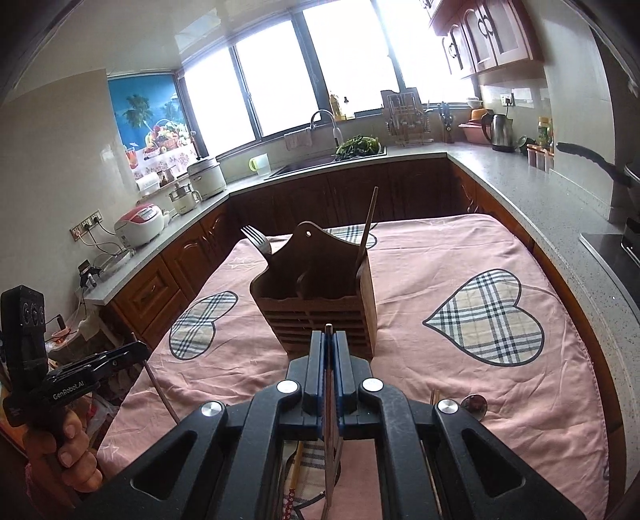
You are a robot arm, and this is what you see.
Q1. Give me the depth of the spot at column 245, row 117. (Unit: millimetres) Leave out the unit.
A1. 1911

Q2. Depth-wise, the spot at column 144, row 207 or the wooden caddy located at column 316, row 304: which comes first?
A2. wooden caddy located at column 316, row 304

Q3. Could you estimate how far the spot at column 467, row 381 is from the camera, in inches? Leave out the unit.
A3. 10.1

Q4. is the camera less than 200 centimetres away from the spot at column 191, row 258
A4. yes

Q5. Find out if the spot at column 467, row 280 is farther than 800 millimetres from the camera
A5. no

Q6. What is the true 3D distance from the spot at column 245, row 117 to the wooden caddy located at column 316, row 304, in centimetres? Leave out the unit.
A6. 235.2

